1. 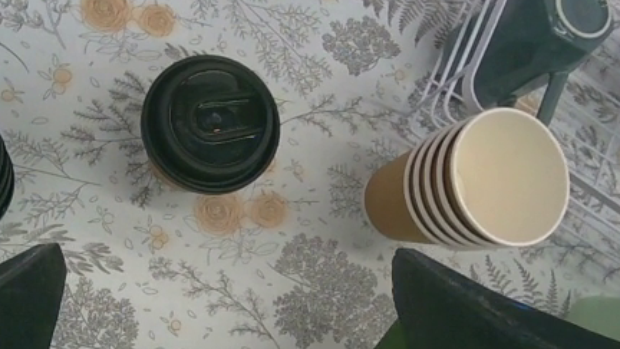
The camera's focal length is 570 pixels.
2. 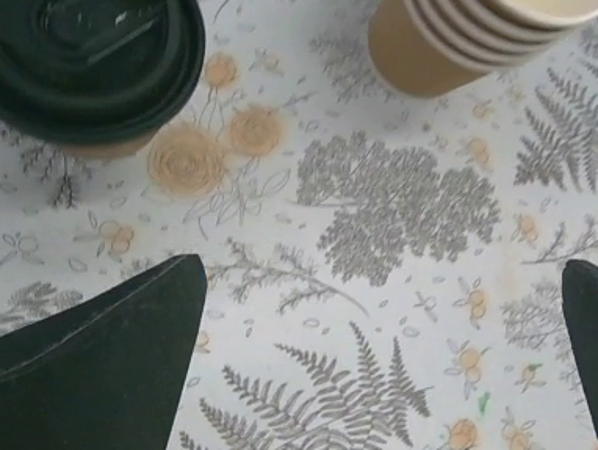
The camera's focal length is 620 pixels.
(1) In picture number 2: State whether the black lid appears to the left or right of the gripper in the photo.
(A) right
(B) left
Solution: (B)
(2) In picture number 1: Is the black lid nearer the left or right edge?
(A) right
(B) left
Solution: (B)
